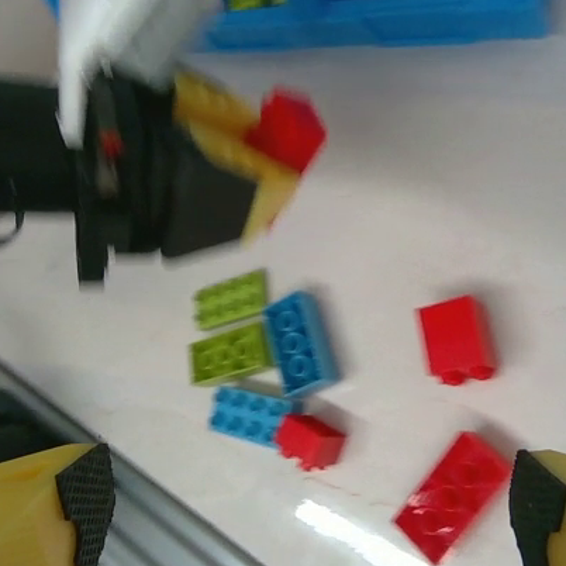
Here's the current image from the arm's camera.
Answer true or false: in the wrist camera view, the gripper is to the right of the green brick at (233,355).
true

If the light blue lego at (248,416) were moved to the opposite side of the gripper, would it then be to the right of the gripper from the camera's view?
yes

If a tag for the gripper must sit beside it facing away from the green brick at (233,355), should it go on the gripper's left or right side?
right

